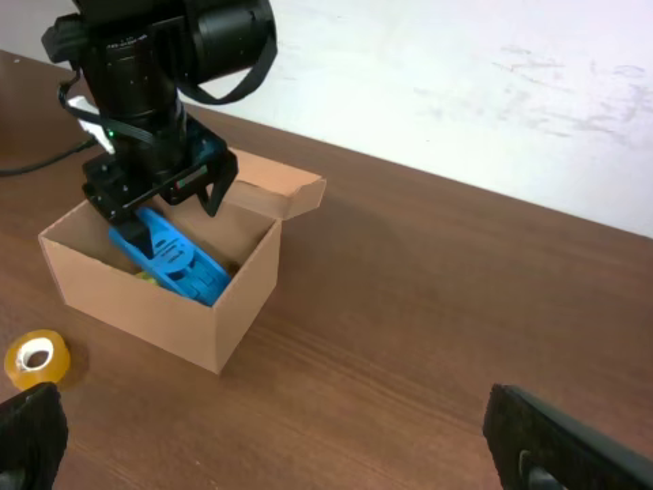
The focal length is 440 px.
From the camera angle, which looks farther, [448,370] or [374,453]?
[448,370]

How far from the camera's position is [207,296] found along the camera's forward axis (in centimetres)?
42.5

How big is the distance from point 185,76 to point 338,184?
0.407 m

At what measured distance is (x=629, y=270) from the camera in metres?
0.623

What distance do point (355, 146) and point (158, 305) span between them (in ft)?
1.582

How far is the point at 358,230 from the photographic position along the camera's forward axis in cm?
61.0

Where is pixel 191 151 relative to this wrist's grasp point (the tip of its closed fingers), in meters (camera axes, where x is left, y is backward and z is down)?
(0.101, -0.257, -0.111)

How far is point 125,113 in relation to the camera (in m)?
0.284

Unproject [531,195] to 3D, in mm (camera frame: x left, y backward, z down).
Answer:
(-309, -708, -76)

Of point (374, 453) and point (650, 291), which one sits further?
point (650, 291)

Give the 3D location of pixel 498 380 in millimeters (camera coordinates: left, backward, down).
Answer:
(-172, -465, 137)

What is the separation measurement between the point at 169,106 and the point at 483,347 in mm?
397

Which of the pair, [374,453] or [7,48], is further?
[7,48]

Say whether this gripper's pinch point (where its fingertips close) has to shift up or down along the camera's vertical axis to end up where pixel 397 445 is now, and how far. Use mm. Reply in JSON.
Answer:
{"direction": "down", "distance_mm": 143}

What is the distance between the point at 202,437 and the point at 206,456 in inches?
0.67

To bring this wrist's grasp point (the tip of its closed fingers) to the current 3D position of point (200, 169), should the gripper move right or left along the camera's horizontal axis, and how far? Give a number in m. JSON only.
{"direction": "left", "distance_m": 0.093}

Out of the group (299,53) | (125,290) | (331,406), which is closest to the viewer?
(125,290)

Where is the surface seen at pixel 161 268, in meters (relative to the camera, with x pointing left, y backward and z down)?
(0.160, -0.413, 0.023)

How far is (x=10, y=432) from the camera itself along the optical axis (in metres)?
0.070

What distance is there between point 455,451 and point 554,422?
0.367 metres

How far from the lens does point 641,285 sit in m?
0.605

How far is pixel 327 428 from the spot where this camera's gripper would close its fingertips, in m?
0.332

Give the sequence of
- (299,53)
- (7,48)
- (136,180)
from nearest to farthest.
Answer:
(136,180)
(299,53)
(7,48)

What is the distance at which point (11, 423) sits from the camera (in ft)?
0.230

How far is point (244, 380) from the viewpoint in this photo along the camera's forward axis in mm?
422

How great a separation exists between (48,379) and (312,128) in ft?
1.826

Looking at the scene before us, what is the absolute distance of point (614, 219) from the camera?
686 millimetres
